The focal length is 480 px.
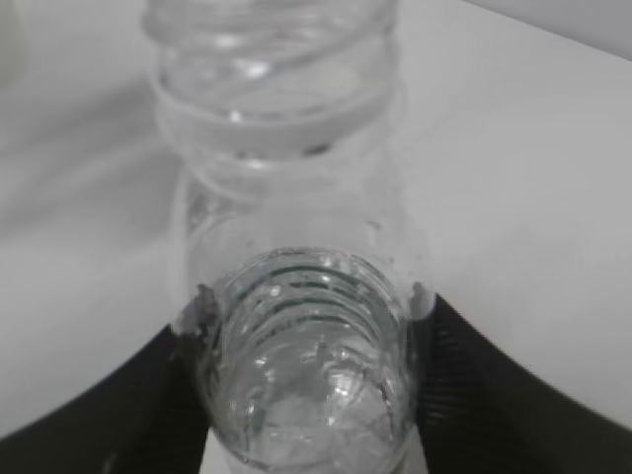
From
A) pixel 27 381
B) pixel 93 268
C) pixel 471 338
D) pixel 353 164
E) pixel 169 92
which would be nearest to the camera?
pixel 471 338

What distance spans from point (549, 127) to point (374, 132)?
0.110 meters

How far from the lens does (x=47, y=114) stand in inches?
13.38

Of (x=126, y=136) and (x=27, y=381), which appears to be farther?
(x=126, y=136)

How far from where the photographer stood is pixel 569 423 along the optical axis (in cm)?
6.7

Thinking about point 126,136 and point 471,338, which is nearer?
point 471,338

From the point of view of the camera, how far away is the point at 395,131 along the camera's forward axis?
1.035ft

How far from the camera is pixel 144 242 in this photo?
0.258 metres

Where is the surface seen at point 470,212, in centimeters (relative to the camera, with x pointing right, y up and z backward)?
(8.3, 0.3, -26.4)

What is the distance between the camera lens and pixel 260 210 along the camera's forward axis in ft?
0.900

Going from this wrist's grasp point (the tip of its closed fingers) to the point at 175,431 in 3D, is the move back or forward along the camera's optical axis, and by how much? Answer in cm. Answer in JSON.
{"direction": "back", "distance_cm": 3.6}

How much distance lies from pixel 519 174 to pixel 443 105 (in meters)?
0.079

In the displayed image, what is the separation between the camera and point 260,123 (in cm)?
32.8

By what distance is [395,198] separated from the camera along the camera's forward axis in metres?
0.274

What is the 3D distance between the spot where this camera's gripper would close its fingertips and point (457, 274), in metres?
0.134

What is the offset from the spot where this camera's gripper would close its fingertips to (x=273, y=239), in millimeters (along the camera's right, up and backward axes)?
(-23, 15, -137)

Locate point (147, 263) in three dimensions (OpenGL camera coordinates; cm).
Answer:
(-8.7, -2.3, -24.9)

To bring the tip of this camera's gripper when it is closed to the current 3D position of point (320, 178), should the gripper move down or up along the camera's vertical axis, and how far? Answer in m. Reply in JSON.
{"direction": "up", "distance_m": 0.050}

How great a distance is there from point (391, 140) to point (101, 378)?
0.685 feet

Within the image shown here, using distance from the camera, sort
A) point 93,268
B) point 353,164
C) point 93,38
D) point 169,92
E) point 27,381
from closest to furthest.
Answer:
point 27,381 → point 93,268 → point 353,164 → point 169,92 → point 93,38

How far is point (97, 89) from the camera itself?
1.178ft

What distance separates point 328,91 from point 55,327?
230 mm

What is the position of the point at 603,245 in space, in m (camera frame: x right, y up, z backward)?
(0.143, -0.013, -0.244)

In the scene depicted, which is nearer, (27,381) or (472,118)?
(27,381)

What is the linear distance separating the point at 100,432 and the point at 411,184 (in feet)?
0.773

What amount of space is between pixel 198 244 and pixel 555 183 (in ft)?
0.660

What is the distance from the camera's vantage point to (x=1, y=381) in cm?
20.8
